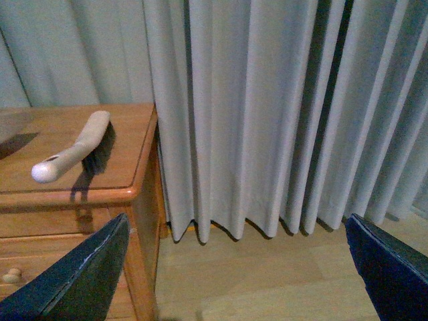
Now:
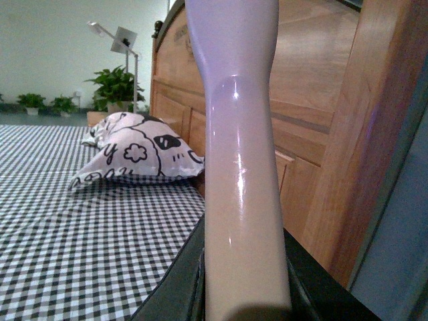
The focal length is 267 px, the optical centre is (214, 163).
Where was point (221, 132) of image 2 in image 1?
moved
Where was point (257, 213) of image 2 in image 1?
moved
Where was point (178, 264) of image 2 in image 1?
on the gripper
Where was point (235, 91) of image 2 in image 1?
moved
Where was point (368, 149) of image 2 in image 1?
out of view
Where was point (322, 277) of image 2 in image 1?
on the gripper
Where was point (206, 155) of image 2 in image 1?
moved
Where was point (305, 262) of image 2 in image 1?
on the gripper
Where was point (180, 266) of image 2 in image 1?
on the gripper
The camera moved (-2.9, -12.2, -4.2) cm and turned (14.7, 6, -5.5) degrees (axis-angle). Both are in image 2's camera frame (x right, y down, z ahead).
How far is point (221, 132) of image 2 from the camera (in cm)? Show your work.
Same point in image 1: it moved, so can't triangulate
Depth ≈ 9.0 cm
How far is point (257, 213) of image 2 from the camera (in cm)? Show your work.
Same point in image 1: it moved, so can't triangulate
Depth ≈ 7.6 cm
